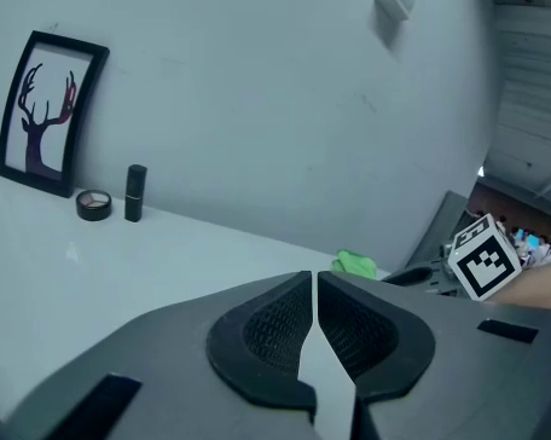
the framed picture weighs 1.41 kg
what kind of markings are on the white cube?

it has blocky black and white square patterns, like printed tracking markers.

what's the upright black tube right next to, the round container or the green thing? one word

container

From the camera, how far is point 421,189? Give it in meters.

0.604

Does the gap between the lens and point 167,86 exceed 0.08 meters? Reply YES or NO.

YES

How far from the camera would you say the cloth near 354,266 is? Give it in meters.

0.265

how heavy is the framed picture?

the framed picture weighs 1.41 kg.

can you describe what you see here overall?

a gripper with dark, textured fingers is pointed at a white surface by a pale wall. a framed deer picture, a round black container and a black tube are on the left, and a crumpled green thing is further back. on the right there's a white cube with black markings, with a blurry, busy background behind it.

